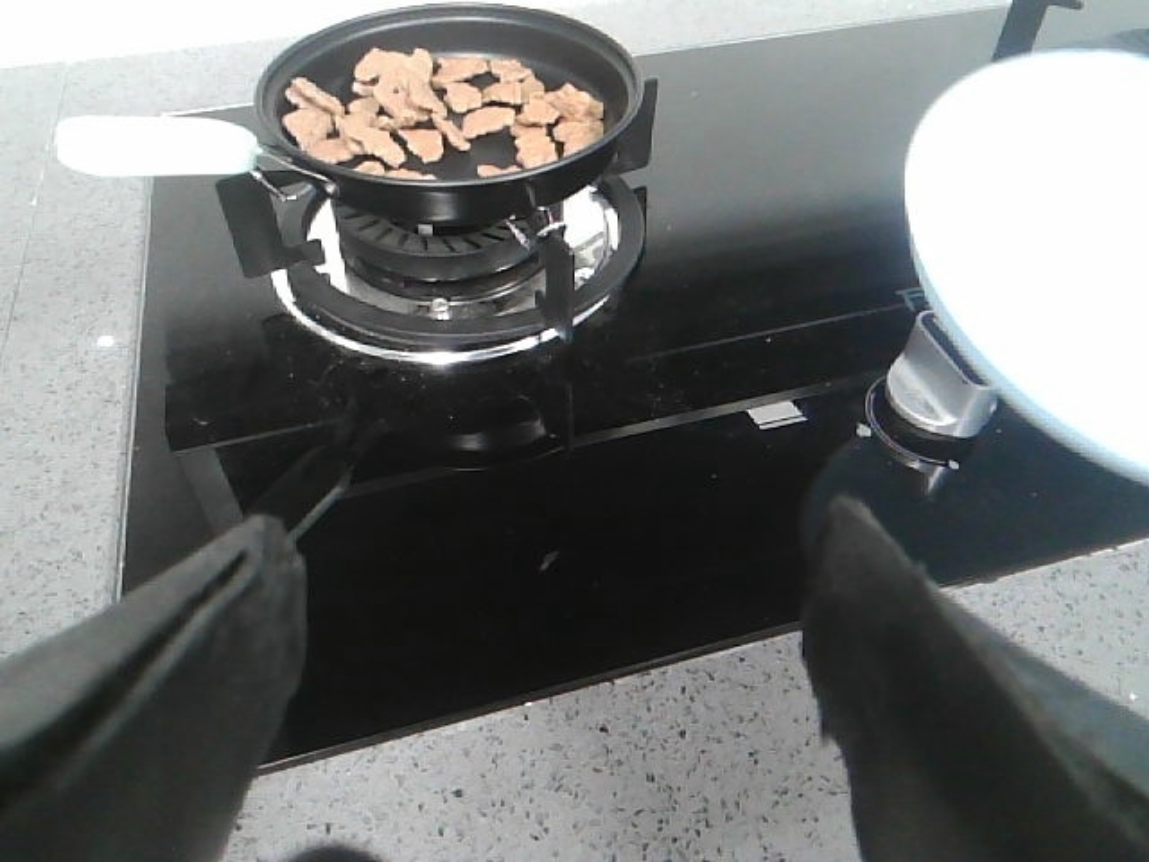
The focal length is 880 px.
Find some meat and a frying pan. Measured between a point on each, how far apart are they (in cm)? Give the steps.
Meat: at (485, 121), depth ≈ 39.5 cm
Frying pan: at (564, 49), depth ≈ 42.6 cm
Gap in the image plane ≈ 5.6 cm
Depth gap = 42.6 - 39.5 = 3.1 cm
Total distance = √(gap in the image plane² + depth gap²) = √(5.6² + 3.1²) = 6.4 cm
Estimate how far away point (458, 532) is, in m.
0.33
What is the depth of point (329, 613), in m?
0.30
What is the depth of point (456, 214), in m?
0.34
